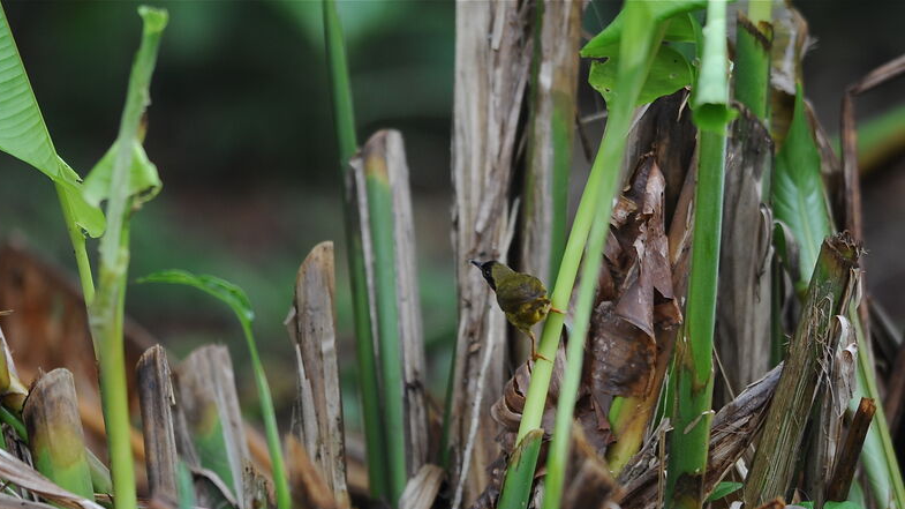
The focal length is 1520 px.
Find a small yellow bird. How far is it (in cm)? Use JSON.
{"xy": [517, 297], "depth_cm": 137.4}
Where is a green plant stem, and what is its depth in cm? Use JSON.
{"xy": [695, 384], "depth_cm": 136.8}
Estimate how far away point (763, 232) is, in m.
1.663
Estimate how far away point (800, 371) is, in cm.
147.6
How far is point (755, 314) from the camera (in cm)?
170.7
